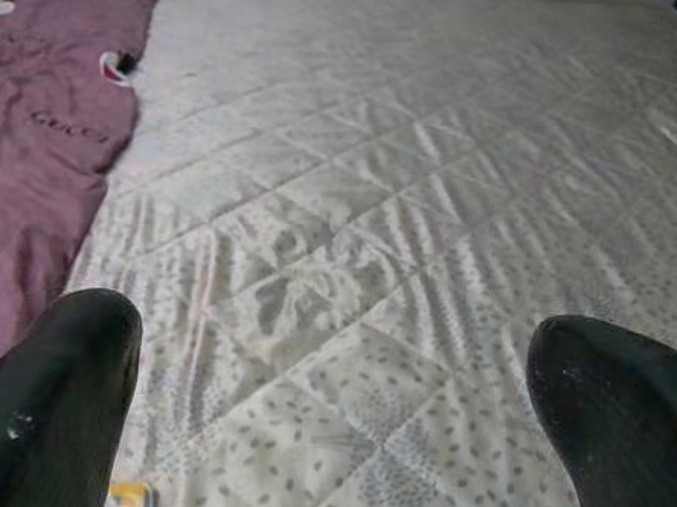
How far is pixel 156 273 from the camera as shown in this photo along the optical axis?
55.0 centimetres

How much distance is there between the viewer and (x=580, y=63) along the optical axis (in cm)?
110.6

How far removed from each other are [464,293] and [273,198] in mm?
224

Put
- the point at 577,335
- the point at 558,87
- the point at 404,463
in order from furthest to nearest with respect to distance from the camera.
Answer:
1. the point at 558,87
2. the point at 404,463
3. the point at 577,335

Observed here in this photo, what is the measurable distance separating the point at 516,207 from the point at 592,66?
1.712 feet

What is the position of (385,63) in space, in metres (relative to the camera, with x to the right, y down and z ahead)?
(0.070, -0.294, 0.994)

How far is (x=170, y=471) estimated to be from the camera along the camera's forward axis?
39.9cm

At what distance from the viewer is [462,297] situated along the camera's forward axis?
22.70 inches

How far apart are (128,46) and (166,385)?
2.022 feet

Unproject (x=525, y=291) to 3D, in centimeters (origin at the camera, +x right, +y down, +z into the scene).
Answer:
(17.5, 3.7, 59.5)

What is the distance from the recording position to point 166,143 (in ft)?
2.376

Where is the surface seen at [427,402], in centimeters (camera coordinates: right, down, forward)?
(6.8, 11.5, 47.3)

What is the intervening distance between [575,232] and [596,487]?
0.648 meters

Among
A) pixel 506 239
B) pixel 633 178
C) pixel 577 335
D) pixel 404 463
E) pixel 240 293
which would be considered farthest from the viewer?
pixel 633 178

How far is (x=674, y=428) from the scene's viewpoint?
0.068 metres

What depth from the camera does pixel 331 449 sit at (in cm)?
42.9

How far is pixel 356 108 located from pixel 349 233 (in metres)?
0.284

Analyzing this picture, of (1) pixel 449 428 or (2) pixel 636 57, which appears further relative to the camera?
(2) pixel 636 57

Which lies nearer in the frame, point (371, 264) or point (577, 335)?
point (577, 335)

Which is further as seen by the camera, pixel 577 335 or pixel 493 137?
pixel 493 137

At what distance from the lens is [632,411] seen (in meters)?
0.076

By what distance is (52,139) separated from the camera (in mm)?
671

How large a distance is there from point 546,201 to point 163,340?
0.467 meters
